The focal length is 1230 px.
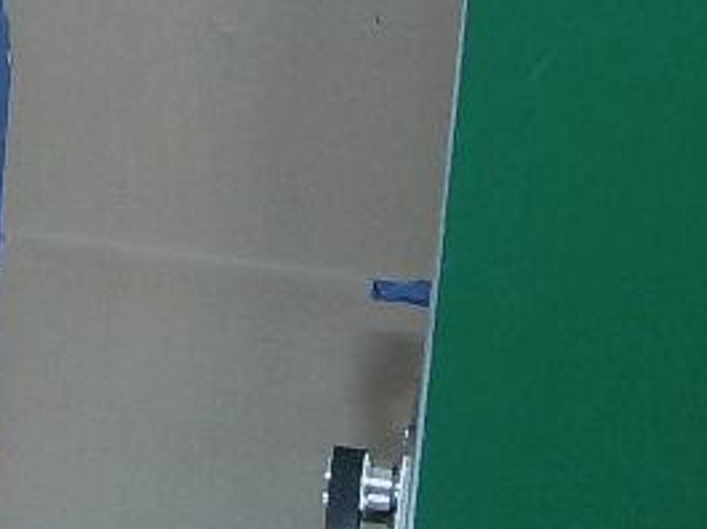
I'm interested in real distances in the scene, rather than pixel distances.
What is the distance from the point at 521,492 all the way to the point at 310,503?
0.108 m

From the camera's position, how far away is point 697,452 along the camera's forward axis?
0.355 meters

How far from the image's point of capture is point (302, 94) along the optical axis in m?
0.413

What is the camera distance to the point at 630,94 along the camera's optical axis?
33.2 centimetres

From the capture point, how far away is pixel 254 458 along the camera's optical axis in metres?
0.446

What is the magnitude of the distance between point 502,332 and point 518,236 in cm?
2.8

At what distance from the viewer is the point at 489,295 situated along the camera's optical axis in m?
0.349

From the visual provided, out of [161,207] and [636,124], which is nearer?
[636,124]

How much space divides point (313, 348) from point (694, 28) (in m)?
0.176

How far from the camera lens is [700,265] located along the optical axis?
0.342m

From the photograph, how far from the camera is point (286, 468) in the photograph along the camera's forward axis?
0.445 meters

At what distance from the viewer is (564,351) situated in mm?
351

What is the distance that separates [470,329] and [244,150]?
0.372ft

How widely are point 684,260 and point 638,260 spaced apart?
1.2 cm

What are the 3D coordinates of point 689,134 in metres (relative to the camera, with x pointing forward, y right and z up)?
(0.334, 0.091, 0.035)

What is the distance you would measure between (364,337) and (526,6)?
146 millimetres

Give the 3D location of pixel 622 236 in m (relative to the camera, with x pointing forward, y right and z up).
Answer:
(0.342, 0.074, 0.008)

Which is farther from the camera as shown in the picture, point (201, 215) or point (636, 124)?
point (201, 215)

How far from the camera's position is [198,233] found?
0.428 metres

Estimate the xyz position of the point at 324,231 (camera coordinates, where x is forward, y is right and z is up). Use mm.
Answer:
(424, -10, 12)
